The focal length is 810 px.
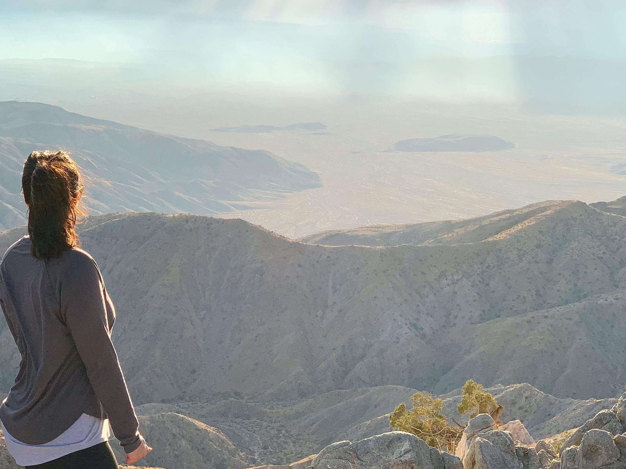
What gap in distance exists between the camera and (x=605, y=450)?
9.13m

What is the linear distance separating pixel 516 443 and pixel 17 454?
9.20m

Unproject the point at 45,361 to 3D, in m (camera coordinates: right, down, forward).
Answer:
(-1.12, 0.54, 3.37)

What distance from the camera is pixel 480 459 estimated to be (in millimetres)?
9538

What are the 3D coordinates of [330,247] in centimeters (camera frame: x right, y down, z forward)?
(138, 104, 6260)

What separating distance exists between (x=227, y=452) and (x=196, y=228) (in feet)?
96.9

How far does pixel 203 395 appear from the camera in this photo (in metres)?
50.9

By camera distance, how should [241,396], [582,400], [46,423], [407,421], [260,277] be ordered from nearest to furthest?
[46,423] < [407,421] < [582,400] < [241,396] < [260,277]

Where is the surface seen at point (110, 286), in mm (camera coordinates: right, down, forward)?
(-15136, 3951, 60467)

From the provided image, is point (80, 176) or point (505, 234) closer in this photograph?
point (80, 176)

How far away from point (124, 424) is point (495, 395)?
34.7m

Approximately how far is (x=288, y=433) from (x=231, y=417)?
4.66m

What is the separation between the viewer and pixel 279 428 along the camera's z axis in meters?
42.2

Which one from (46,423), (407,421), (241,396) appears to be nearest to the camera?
(46,423)

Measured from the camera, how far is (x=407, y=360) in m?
52.1

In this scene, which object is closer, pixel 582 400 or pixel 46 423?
pixel 46 423

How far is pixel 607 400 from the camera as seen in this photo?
32.7 m

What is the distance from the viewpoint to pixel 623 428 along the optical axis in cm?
1005

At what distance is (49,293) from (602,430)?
304 inches

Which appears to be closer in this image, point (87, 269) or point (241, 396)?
point (87, 269)

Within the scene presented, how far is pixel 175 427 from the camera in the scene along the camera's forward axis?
3642 cm

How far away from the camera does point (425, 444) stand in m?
9.64

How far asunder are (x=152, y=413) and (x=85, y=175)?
126ft
